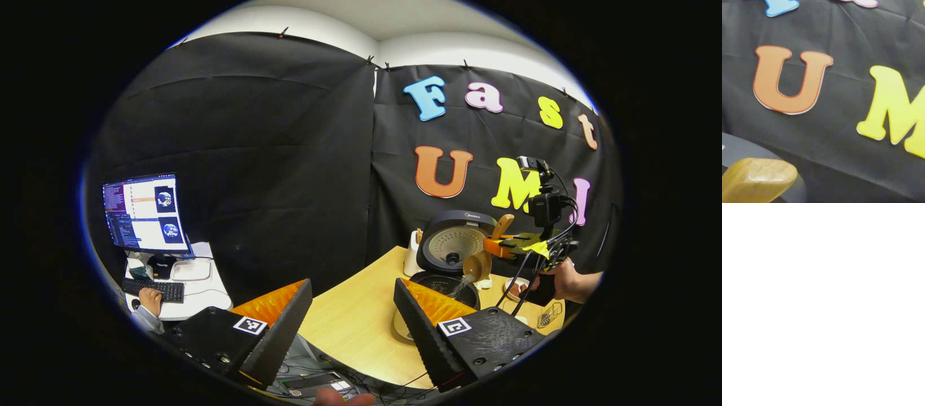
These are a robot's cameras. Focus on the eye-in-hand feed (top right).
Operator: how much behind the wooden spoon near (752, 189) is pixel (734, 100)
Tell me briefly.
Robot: 67.8 centimeters, approximately.
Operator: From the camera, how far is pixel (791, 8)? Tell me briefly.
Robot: Roughly 75.9 centimeters.
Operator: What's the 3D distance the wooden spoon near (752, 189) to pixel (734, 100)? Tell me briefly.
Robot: Around 77.0 centimeters, point to point.
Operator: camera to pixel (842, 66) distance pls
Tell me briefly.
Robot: Roughly 74.0 centimeters.
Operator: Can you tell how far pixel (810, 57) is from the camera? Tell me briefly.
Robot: Maybe 74.8 centimeters.
